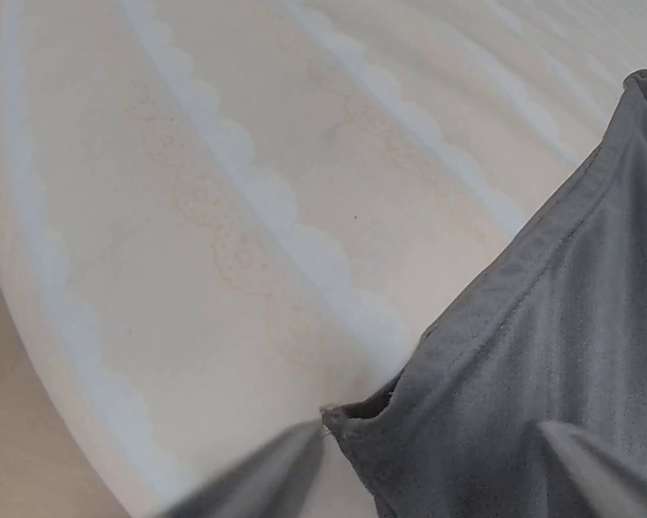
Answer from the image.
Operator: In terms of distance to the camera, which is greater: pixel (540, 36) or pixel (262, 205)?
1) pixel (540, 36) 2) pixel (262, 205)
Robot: 1
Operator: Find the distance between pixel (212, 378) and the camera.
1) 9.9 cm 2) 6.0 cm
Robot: 1
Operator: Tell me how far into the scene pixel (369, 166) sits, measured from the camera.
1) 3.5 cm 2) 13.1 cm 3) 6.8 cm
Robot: 2
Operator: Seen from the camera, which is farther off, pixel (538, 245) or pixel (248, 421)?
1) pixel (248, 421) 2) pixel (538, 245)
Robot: 2
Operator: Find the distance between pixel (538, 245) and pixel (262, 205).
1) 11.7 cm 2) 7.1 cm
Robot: 1
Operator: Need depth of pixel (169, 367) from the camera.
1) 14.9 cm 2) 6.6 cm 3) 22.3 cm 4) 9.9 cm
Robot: 4
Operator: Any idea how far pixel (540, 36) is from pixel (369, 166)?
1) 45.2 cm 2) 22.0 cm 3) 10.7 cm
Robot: 2
